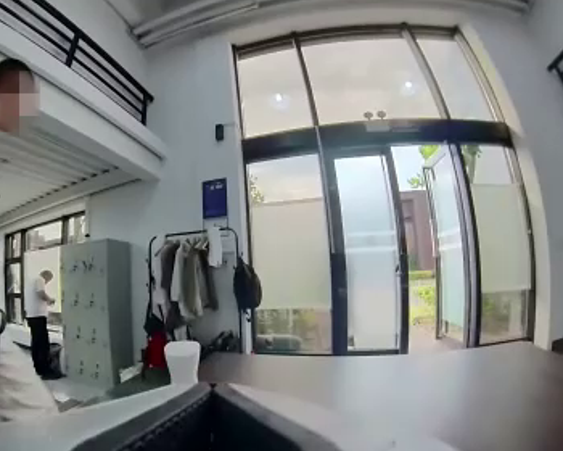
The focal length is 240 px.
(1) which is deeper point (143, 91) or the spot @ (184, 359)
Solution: point (143, 91)
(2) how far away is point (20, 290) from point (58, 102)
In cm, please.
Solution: 453
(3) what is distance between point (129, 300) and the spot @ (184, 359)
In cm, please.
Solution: 286
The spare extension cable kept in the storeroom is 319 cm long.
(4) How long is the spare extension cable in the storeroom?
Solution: The spare extension cable is 319 cm long.
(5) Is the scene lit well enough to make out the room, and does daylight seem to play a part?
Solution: Yes, the room is clearly visible, with daylight coming in from outside.
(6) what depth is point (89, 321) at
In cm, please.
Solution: 205
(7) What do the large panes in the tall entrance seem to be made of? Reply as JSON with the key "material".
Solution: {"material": "glass"}
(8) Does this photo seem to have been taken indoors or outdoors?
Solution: It seems to have been taken indoors, in a room with a high ceiling.
